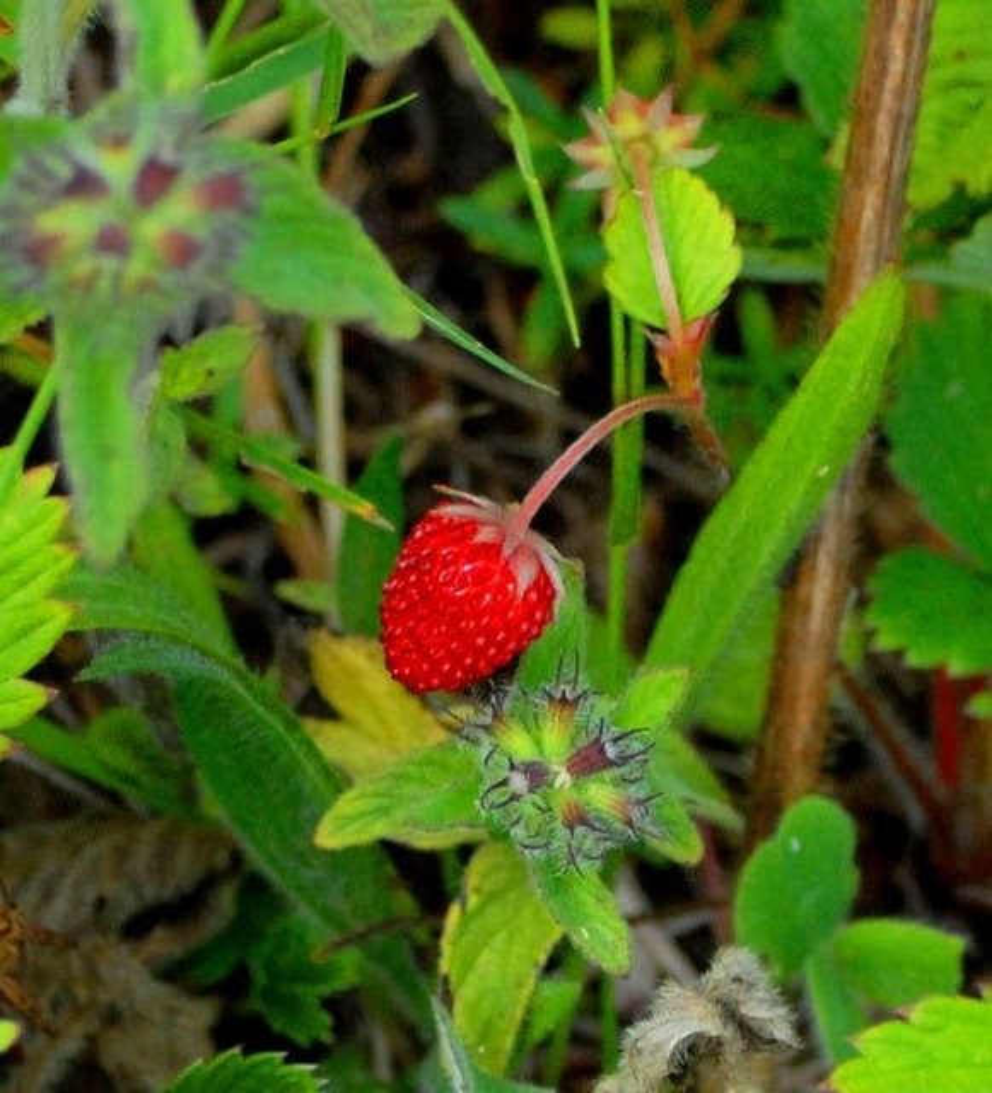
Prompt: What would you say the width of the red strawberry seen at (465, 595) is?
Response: 0.4 inches

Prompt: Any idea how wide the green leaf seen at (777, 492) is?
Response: 0.2 inches

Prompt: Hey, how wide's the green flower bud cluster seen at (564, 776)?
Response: 0.5 inches

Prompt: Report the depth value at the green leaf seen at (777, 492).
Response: 8.2 inches

